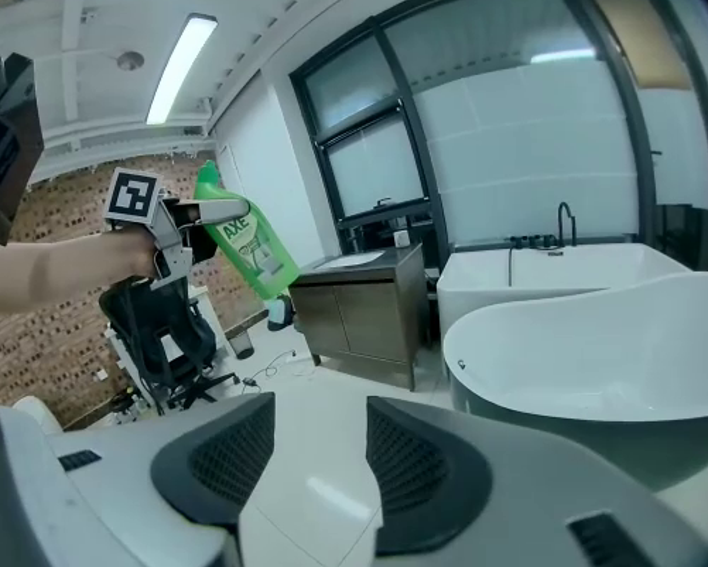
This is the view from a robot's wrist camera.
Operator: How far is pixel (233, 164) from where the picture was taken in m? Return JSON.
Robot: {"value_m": 2.05}
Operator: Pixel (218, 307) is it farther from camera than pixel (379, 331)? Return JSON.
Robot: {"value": true}
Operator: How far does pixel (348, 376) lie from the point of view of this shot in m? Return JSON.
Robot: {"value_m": 1.34}
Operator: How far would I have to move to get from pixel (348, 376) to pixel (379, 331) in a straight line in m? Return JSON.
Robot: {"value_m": 0.48}
